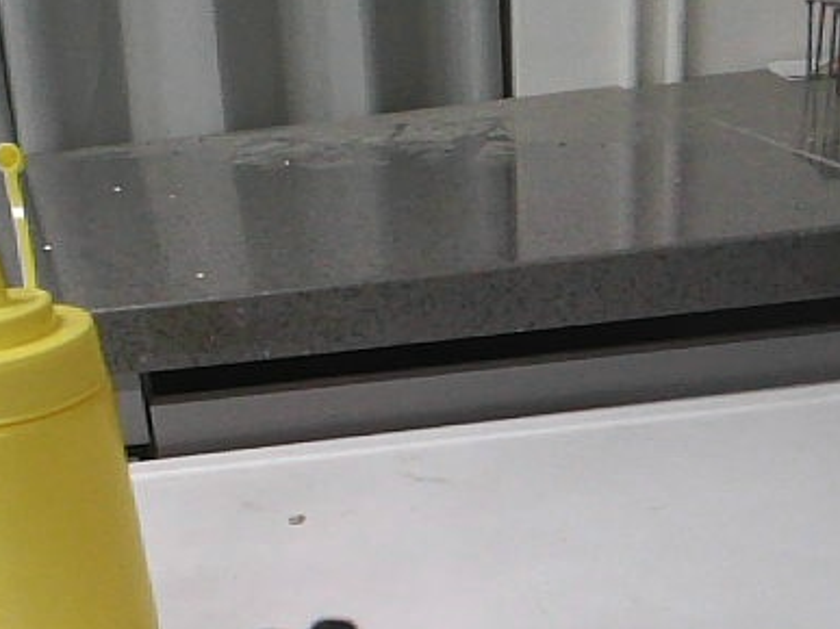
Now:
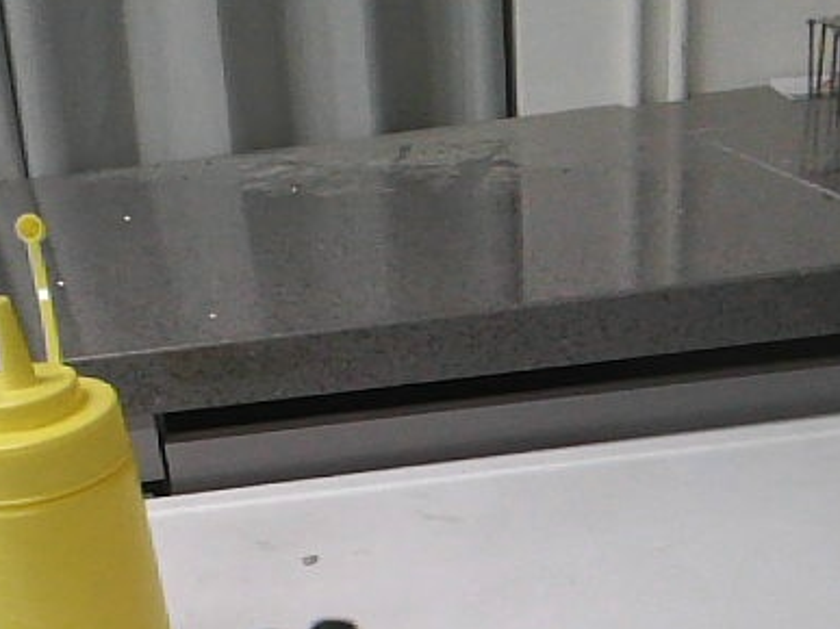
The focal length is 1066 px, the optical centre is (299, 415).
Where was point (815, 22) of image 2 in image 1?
[814, 1]
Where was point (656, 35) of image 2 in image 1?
[654, 17]
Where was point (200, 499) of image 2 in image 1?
[185, 462]
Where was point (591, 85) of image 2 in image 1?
[588, 68]
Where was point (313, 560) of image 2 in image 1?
[300, 520]
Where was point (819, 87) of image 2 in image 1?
[818, 68]
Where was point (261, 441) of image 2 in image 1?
[248, 404]
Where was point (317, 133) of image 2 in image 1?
[312, 113]
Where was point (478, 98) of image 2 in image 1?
[475, 81]
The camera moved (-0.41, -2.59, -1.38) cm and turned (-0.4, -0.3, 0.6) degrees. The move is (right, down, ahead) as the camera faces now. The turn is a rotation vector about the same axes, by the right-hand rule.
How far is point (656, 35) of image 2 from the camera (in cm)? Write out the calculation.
Match in image 1: (654, 17)
Lens distortion: small
Without the rotation = (654, 17) rotated by (0.4, 0.3, -0.6) degrees = (657, 4)
Disparity in y = 4 - 35 = -31 px
Pixels from centre = 4 - 415 = -411 px
Depth = (focal length × move down - pixels from centre × move ahead) / disparity = (1066 × (-2.59) - (-411) × (-1.38)) / (-31) = (-2760.94 - 567.18) / (-31) = -3328.12 / (-31) = 107.4 cm
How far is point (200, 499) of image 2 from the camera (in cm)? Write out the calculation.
Match in image 1: (185, 462)
Lens distortion: small
Without the rotation = (185, 462) rotated by (0.4, 0.3, -0.6) degrees = (191, 456)
Disparity in y = 456 - 499 = -43 px
Pixels from centre = 456 - 415 = 41 px
Depth = (focal length × move down - pixels from centre × move ahead) / disparity = (1066 × (-2.59) - 41 × (-1.38)) / (-43) = (-2760.94 - (-56.58)) / (-43) = -2704.36 / (-43) = 62.9 cm
